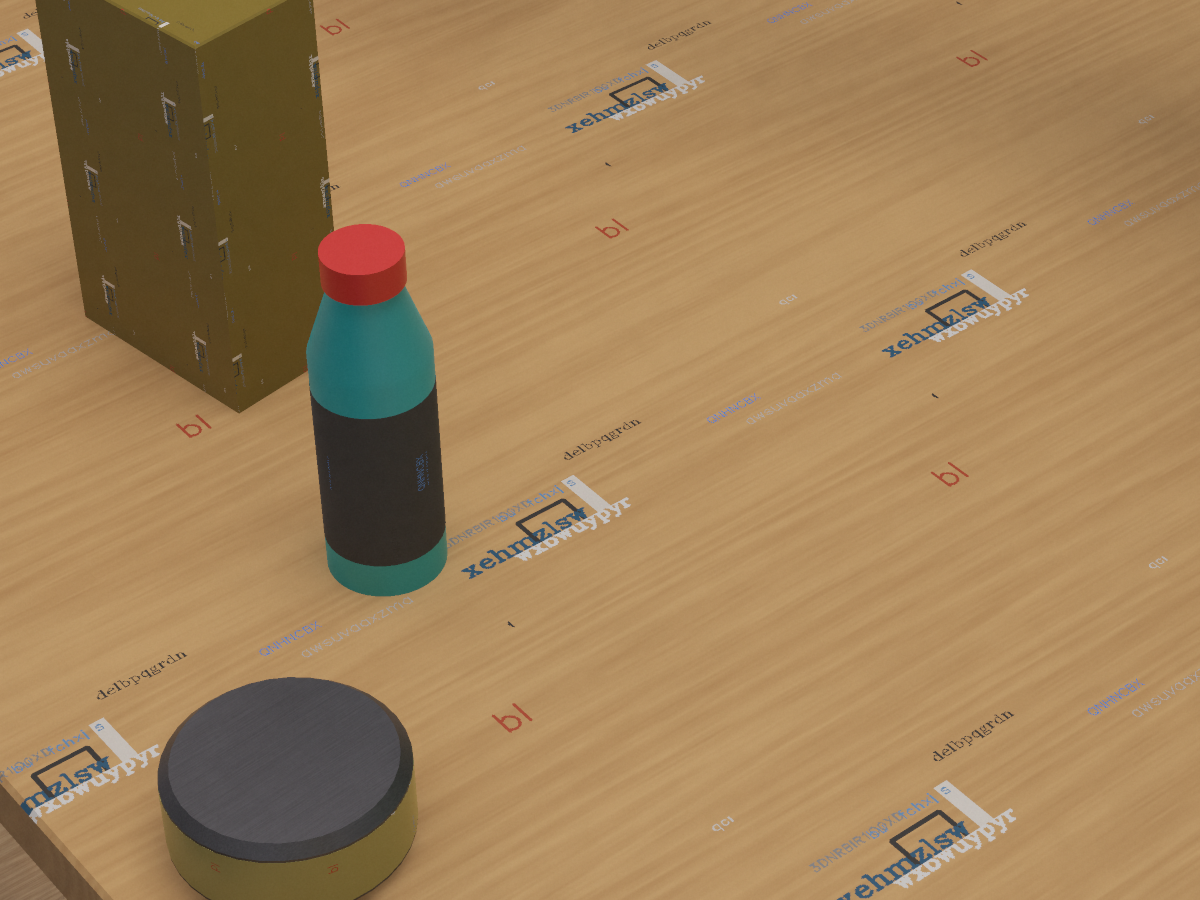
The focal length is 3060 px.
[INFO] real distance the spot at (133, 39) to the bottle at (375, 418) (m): 0.18
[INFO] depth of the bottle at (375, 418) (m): 1.07
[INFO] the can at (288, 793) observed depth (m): 1.00
